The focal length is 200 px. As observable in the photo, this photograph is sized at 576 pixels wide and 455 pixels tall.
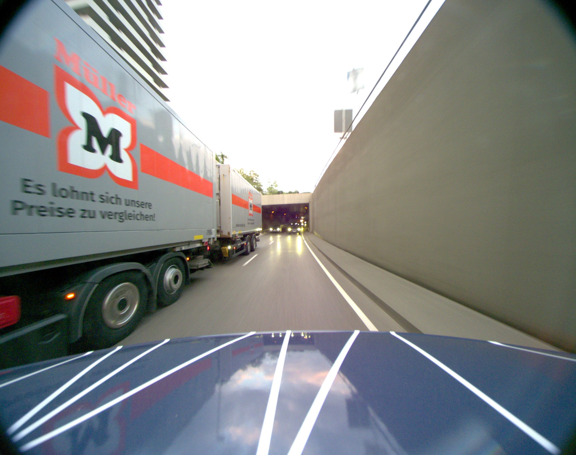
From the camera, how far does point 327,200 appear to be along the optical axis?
1493 cm

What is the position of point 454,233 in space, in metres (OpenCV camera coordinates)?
(2.60, 0.06, 3.17)

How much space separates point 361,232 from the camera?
24.3ft

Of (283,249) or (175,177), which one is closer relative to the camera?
(175,177)

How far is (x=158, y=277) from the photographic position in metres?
3.76

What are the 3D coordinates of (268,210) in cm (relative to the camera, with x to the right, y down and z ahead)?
(-461, -436, 4494)

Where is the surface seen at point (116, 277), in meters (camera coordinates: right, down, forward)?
(-2.38, 0.66, 2.79)

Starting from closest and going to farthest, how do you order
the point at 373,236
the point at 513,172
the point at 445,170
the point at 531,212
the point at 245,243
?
1. the point at 531,212
2. the point at 513,172
3. the point at 445,170
4. the point at 373,236
5. the point at 245,243

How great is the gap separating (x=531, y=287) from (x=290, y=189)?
31.0 m

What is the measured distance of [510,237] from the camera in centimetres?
236

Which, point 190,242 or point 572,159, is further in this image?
point 190,242

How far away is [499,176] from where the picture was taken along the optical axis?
2.47 metres

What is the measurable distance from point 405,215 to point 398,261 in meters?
1.11

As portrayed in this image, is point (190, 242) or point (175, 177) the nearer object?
point (175, 177)

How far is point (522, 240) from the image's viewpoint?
2.23 metres

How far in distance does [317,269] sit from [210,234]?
13.9ft

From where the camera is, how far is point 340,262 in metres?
8.47

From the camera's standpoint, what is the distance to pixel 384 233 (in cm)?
555

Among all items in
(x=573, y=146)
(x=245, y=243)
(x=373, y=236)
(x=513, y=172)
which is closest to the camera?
(x=573, y=146)

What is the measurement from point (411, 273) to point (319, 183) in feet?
58.0

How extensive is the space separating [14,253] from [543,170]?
16.4ft

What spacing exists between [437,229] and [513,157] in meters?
1.48

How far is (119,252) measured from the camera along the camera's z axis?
2.77m
